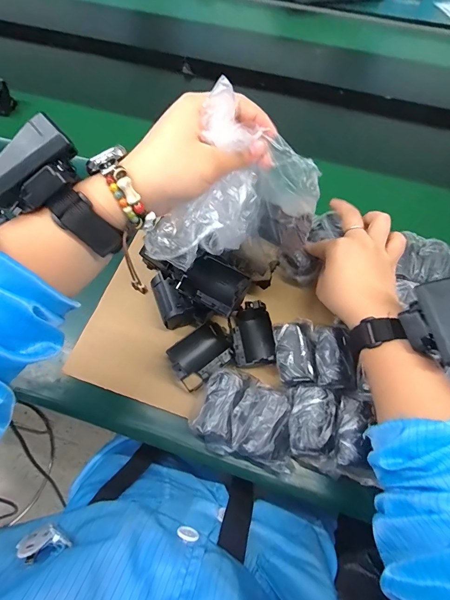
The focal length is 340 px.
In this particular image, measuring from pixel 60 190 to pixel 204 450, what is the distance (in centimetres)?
28.9

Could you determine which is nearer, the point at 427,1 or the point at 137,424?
the point at 137,424

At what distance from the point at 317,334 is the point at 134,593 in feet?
0.907

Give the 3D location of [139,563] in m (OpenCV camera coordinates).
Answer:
(-0.060, 0.186, 0.240)

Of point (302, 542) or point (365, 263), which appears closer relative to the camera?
point (365, 263)

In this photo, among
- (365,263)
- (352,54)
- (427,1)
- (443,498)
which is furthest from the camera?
(352,54)

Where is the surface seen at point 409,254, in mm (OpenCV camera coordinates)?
(228, -56, 420)

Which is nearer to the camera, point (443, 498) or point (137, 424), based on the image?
point (443, 498)

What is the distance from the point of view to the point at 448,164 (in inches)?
32.04

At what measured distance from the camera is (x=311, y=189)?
0.298 metres

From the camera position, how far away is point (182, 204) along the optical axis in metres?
0.273

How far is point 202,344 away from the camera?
15.87 inches

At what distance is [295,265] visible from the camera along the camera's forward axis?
0.417 metres

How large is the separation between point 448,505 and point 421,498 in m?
0.016

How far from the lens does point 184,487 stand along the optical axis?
1.356 ft

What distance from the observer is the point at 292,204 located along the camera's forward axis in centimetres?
30.4

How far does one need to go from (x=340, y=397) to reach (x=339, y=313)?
0.291 feet

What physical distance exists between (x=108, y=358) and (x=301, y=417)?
23.2 cm

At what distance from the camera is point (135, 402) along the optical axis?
1.289 ft

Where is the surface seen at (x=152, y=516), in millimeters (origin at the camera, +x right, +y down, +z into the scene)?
(-63, 189, 296)

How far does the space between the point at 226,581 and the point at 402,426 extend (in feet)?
0.565

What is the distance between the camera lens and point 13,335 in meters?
0.244

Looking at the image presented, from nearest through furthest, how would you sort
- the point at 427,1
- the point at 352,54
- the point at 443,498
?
the point at 443,498, the point at 427,1, the point at 352,54
